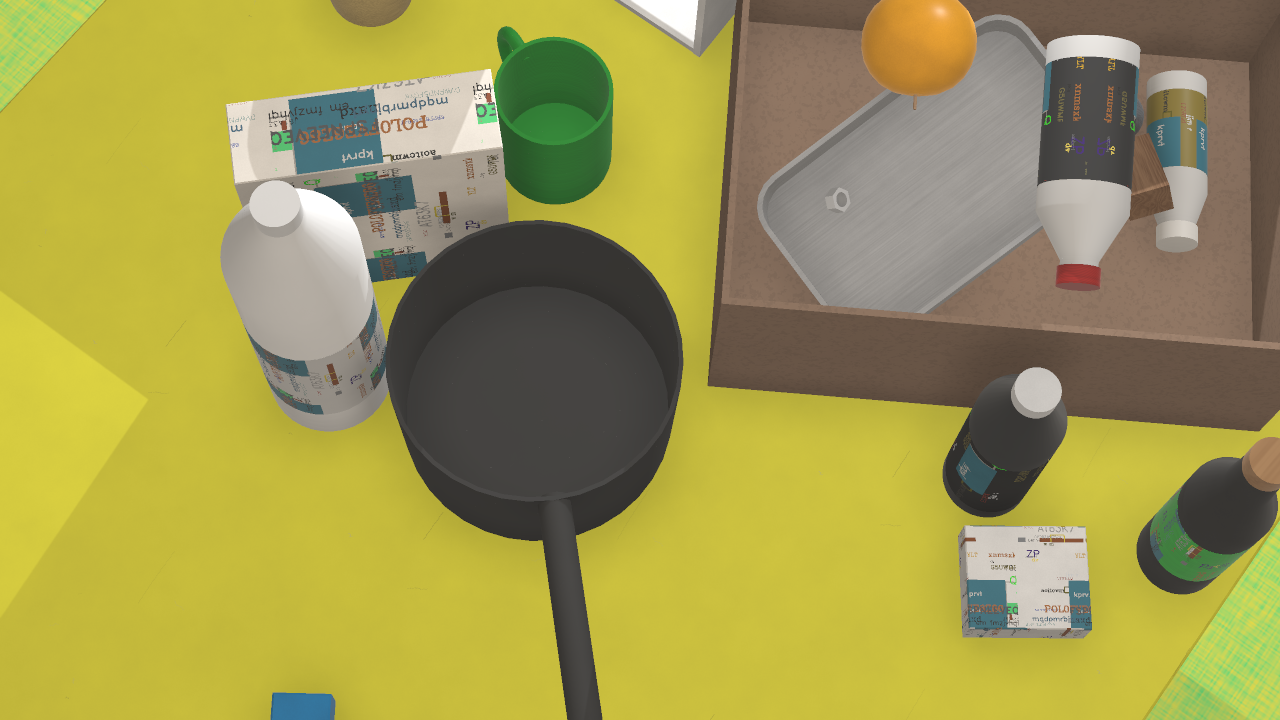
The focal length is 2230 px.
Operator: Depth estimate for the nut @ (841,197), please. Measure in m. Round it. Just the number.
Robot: 1.6
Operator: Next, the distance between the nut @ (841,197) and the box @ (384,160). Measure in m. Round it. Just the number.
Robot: 0.4
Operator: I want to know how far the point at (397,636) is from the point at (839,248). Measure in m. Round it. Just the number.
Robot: 0.4
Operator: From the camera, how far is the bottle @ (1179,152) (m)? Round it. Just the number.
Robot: 1.6
